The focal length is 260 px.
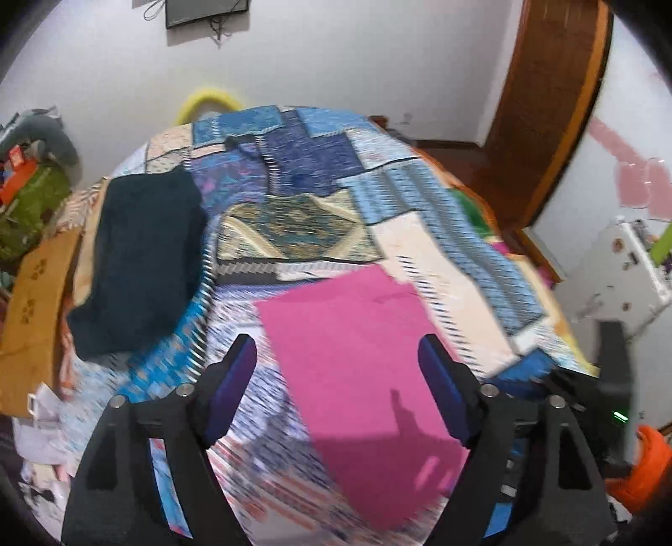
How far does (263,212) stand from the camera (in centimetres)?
38.3

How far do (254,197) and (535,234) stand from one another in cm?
143.3

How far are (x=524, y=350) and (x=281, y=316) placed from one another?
0.971 feet

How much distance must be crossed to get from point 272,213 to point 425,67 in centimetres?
169.2

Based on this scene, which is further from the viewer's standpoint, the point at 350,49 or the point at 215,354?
the point at 350,49

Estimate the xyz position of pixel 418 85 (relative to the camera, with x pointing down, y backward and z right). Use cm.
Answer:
(-126.6, -137.2, 55.4)

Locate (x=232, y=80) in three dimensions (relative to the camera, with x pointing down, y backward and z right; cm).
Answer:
(-98.9, -99.1, -54.8)

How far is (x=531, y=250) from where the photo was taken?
44.36 inches

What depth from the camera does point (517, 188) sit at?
5.535 feet

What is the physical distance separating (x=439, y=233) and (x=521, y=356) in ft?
0.796

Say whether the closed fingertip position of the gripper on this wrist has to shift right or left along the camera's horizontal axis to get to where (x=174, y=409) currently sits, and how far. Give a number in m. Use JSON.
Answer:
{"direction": "left", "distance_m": 0.049}

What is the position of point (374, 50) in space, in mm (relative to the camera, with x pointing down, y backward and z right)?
(-1294, -1095, 217)

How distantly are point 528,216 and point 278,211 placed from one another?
1.351 meters

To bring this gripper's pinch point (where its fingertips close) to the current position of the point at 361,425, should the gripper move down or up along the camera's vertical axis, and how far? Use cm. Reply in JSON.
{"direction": "down", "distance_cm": 8.8}

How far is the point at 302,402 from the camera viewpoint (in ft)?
0.637

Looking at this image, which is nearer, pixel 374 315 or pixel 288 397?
pixel 288 397

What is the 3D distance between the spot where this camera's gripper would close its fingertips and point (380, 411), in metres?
0.105

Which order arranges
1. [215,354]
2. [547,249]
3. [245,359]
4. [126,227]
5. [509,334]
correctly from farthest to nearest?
[547,249]
[126,227]
[509,334]
[215,354]
[245,359]

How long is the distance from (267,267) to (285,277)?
0.092 feet

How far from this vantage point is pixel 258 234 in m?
0.348

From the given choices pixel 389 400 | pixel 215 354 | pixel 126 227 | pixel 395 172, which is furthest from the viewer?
pixel 395 172

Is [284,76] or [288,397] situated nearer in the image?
[288,397]

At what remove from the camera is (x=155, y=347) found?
262 millimetres

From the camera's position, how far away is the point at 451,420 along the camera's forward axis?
0.072 m

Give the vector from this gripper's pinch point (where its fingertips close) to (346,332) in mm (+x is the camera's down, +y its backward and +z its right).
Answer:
(26, -119, 9)

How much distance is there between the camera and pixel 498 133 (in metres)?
1.668

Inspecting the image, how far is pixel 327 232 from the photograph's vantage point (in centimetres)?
40.8
